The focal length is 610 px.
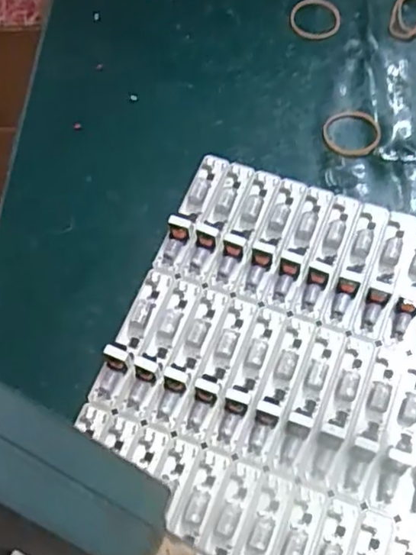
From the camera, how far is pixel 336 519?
252 millimetres

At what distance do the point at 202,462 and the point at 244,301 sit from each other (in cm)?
8.2

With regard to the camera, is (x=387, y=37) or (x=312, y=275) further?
(x=387, y=37)

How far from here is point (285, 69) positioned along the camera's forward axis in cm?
36.9

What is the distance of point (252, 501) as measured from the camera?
0.258 m

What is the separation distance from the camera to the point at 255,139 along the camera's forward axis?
1.142 ft

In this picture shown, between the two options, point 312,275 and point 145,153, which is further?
point 145,153

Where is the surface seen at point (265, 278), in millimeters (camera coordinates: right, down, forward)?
(29, 1, 306)

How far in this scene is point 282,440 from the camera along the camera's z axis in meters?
0.269

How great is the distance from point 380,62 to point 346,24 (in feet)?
0.112

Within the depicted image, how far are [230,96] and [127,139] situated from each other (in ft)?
0.212

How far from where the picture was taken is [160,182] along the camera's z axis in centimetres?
34.3

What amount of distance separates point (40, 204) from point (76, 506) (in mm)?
218

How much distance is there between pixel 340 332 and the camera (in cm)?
29.2

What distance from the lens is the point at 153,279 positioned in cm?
31.2

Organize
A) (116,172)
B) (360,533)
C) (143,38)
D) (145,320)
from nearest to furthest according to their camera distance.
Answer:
(360,533) → (145,320) → (116,172) → (143,38)

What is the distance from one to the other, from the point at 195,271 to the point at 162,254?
19mm

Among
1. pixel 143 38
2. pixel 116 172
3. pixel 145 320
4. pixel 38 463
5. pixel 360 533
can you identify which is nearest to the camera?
pixel 38 463

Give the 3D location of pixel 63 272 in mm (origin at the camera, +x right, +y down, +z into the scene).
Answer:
(-73, -2, 317)

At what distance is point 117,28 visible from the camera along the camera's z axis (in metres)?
0.406

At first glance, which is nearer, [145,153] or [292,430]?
[292,430]

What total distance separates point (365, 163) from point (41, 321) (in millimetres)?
189

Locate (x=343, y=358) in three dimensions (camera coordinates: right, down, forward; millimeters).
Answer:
(65, 39, 286)
